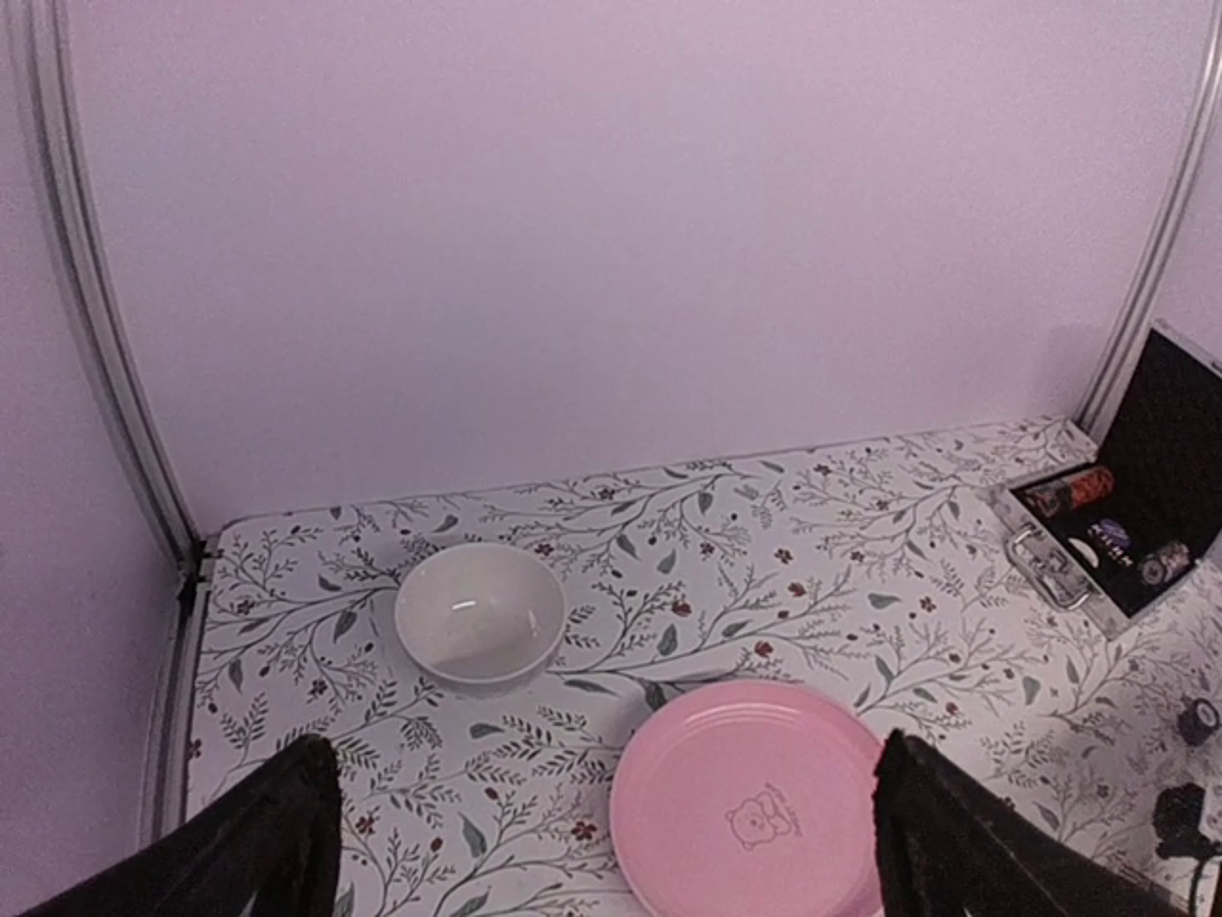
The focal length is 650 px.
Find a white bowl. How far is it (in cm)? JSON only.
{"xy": [482, 606], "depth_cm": 45.9}
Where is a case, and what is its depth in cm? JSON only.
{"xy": [1110, 554], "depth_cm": 56.3}
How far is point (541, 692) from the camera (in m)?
0.440
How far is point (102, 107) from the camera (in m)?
0.304
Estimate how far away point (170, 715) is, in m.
0.413
